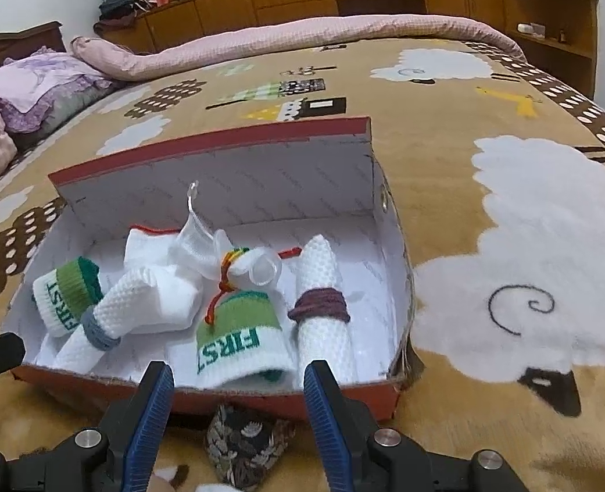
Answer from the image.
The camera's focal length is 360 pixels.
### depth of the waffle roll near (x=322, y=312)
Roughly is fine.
8 inches or so.

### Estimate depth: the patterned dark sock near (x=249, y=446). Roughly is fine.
About 6 inches.

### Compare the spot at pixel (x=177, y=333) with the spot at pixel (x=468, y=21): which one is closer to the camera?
It's the spot at pixel (x=177, y=333).

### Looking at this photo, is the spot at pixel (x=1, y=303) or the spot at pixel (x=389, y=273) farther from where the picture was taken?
It's the spot at pixel (x=1, y=303).

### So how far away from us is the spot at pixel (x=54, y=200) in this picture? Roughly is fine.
Somewhere near 19 inches.

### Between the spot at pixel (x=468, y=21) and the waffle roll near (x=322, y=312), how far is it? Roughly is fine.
Around 48 inches.

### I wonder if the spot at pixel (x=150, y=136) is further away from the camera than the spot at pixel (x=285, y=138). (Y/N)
Y

